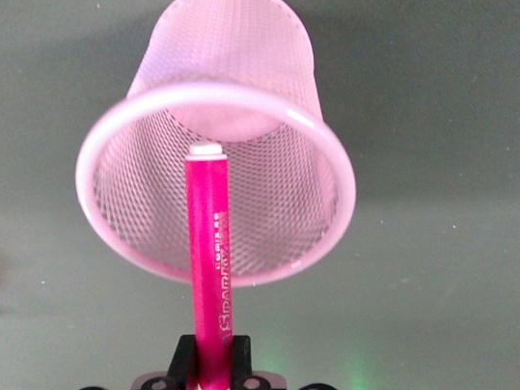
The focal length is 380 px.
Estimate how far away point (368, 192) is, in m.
0.244
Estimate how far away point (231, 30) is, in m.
0.122
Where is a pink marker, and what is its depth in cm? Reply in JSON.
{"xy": [205, 162], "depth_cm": 11.5}
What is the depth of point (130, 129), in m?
0.148
